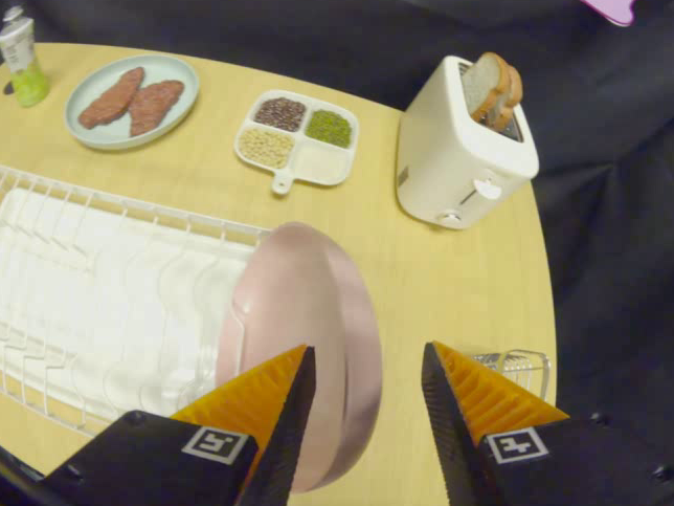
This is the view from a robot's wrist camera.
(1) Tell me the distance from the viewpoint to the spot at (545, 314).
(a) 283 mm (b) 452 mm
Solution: b
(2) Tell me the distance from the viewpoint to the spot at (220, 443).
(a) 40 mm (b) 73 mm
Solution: b
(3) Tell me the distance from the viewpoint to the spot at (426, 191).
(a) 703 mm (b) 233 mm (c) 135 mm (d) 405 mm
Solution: d
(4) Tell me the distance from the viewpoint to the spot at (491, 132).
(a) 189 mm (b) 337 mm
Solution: b
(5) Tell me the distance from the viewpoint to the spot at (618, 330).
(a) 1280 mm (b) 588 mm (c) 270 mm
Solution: b
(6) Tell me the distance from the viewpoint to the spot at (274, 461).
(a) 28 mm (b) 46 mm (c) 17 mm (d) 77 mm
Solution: d
